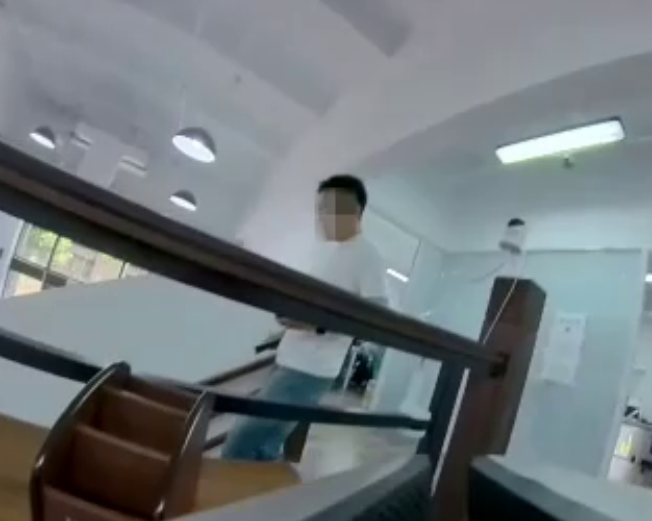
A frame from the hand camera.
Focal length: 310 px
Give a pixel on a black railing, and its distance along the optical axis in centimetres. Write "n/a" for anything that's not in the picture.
[201, 280], 50.6 cm
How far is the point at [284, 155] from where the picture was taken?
573.2 cm
